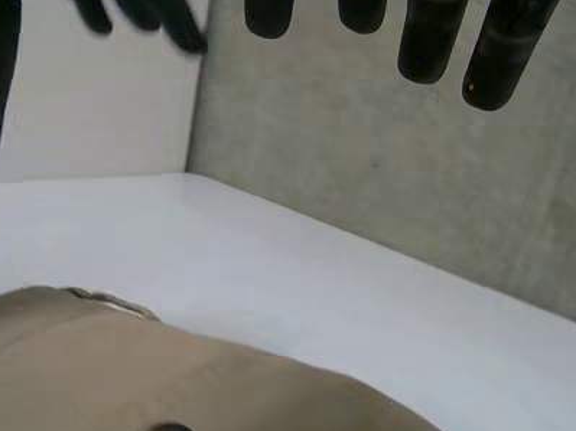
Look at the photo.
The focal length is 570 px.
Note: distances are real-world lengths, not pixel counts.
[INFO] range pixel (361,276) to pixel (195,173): 46 centimeters
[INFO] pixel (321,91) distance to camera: 82 centimeters
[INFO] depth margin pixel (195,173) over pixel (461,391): 56 centimeters
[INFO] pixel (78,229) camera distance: 59 centimeters
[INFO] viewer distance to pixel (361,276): 64 centimeters
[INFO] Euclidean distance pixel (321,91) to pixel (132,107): 29 centimeters
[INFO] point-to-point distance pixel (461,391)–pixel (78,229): 40 centimeters
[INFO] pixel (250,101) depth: 91 centimeters
